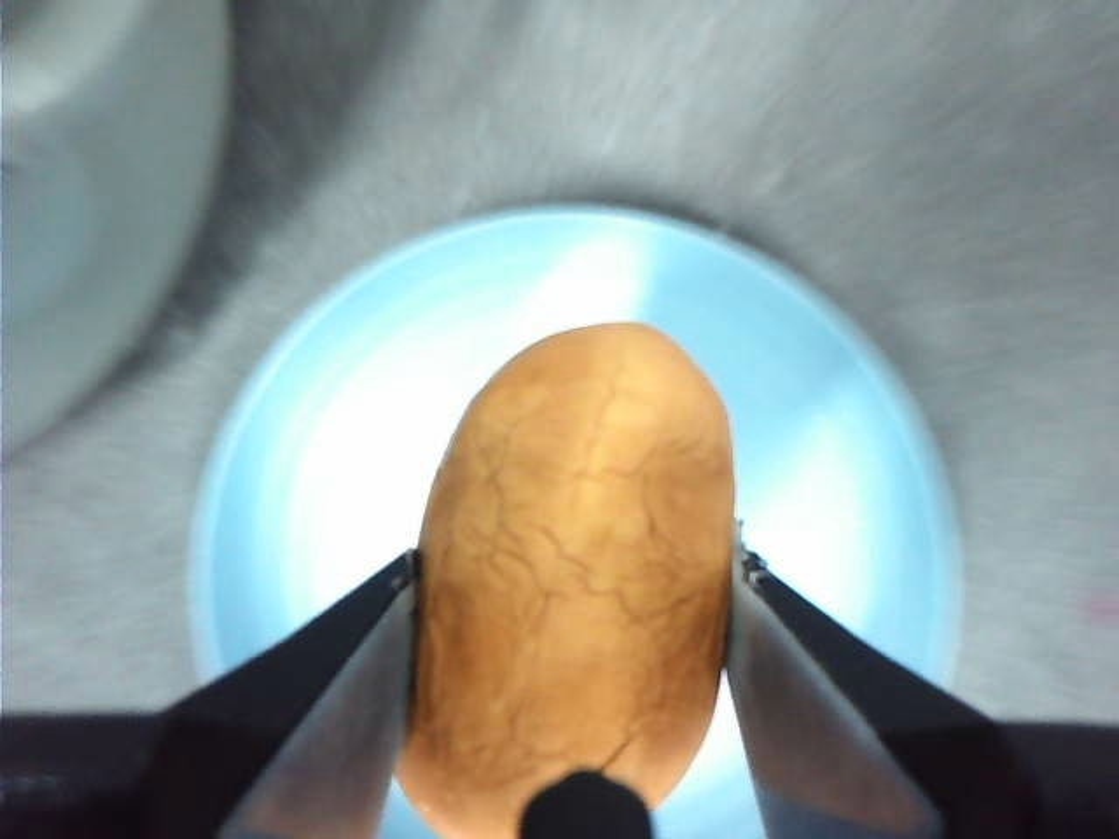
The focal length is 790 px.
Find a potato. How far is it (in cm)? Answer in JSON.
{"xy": [577, 537], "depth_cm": 10.4}
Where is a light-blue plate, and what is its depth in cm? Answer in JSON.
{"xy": [336, 436], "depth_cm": 22.7}
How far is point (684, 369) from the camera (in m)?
0.123
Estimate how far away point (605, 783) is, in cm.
7.3
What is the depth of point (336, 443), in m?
0.228
